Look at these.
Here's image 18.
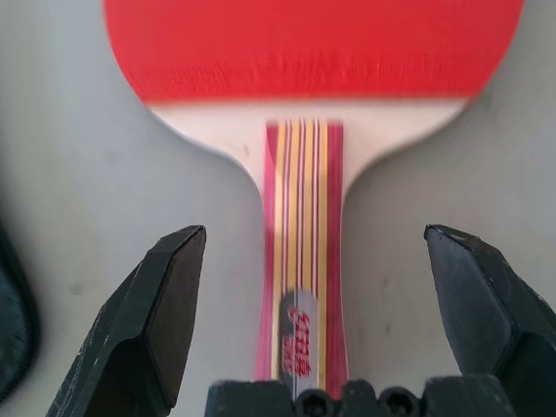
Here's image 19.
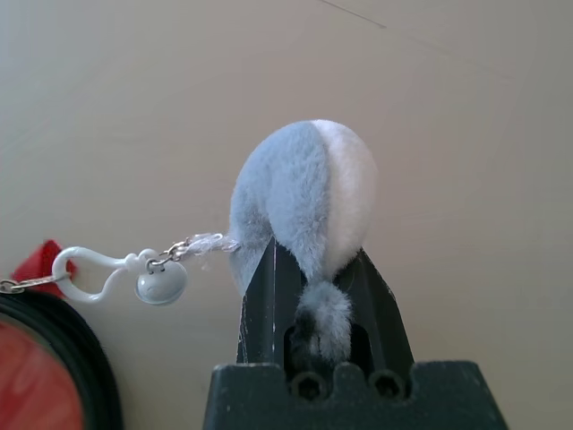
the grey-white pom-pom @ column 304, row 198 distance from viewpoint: 9.7 cm
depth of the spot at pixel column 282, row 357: 7.4 cm
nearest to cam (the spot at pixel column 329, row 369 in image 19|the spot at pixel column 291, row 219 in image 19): the spot at pixel column 329, row 369 in image 19
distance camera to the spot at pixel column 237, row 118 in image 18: 12.1 cm
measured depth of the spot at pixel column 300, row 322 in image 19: 8.4 cm
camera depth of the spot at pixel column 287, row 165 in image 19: 10.6 cm
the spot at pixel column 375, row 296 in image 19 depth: 8.8 cm
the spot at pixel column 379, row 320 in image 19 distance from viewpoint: 8.2 cm
